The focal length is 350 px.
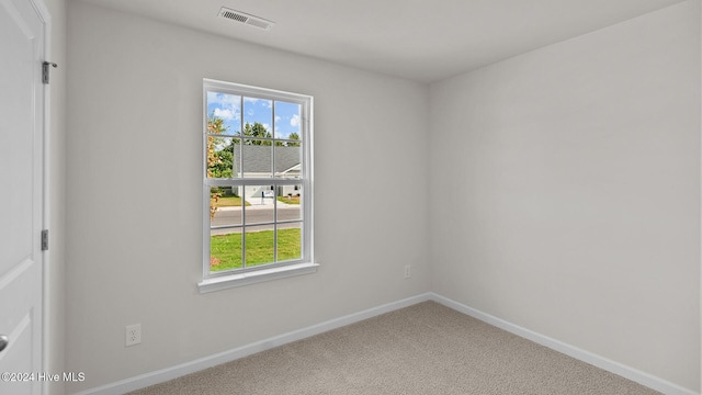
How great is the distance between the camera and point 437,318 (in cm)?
343

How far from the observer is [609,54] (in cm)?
246

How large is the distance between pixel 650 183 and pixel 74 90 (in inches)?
145

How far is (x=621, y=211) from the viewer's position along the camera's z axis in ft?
7.98

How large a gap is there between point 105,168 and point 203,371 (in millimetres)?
1537

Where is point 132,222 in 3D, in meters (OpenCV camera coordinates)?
(-1.43, 0.16, 2.28)

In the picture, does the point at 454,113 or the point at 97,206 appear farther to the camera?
the point at 454,113

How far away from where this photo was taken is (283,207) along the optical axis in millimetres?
3021

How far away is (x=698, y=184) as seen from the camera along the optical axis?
2.11 m

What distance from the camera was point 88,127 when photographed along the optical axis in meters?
2.13

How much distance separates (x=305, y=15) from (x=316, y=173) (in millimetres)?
1277

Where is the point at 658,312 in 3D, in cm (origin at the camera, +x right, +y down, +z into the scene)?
(202, 75, 228)

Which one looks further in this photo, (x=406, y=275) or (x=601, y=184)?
(x=406, y=275)

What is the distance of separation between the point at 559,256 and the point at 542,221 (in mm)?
309

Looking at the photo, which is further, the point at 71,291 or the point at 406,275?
the point at 406,275

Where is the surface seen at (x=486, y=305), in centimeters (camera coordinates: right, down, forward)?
(131, 105, 338)

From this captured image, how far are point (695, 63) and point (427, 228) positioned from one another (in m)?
2.50

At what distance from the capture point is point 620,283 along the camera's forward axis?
2.45 m

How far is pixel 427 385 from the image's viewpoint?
2338 mm

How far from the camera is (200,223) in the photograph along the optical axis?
2.52m

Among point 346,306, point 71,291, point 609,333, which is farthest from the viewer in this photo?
point 346,306

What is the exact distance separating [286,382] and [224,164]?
165 centimetres

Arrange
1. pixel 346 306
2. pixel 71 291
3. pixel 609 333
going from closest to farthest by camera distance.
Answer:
pixel 71 291, pixel 609 333, pixel 346 306
